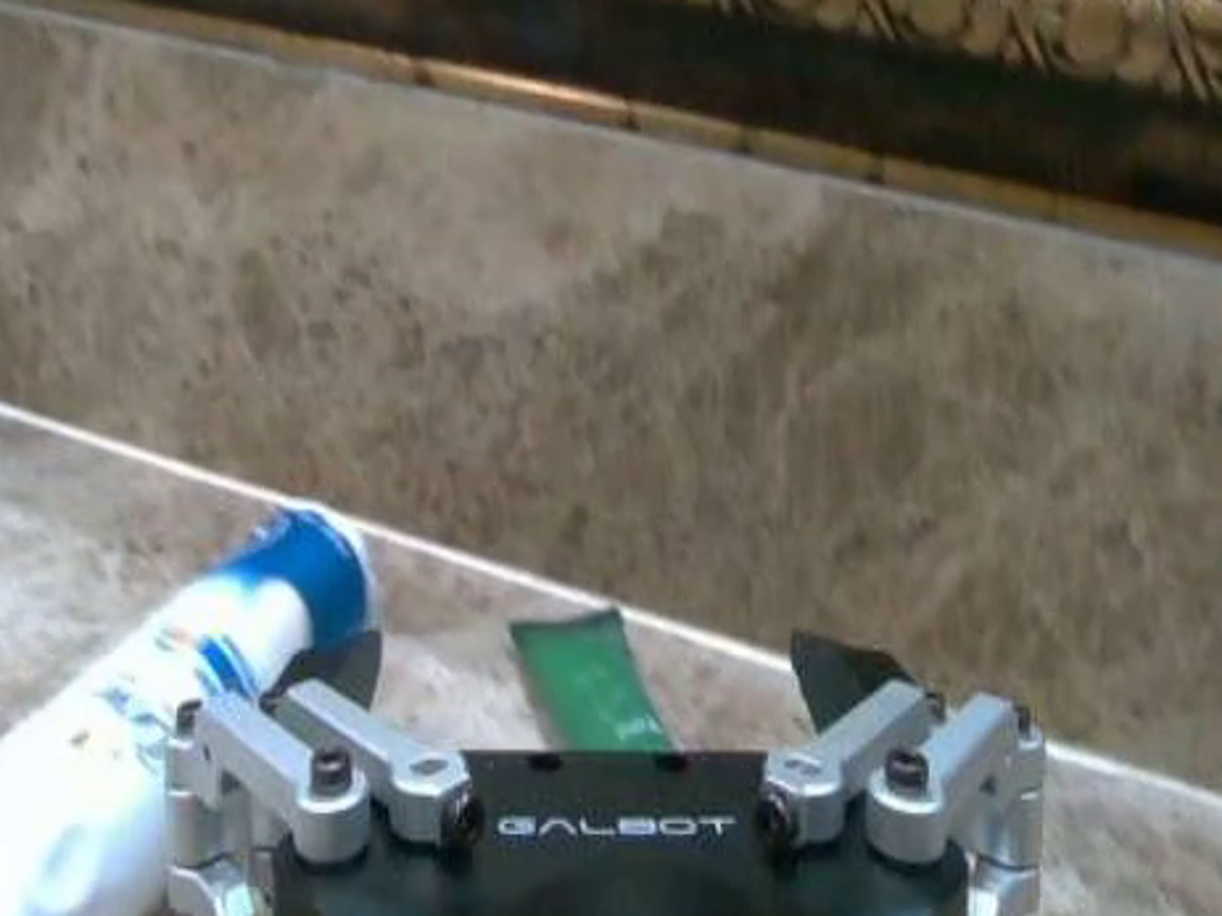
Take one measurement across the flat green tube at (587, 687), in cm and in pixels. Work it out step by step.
Real size ≈ 3.1 cm
Edges: (537, 707), (638, 667)
Size in pixels = √((638 - 537)² + (707 - 667)²) = 109 px
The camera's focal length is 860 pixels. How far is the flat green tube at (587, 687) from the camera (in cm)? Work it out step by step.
Depth = focal length × real size / size in pixels = 860 × 3.1 / 109 = 24.5 cm
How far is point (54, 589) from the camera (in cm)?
26.7
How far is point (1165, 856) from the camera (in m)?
0.245
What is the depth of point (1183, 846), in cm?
24.9
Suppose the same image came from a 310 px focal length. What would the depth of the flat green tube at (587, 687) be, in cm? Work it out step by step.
Depth = focal length × real size / size in pixels = 310 × 3.1 / 109 = 8.8 cm
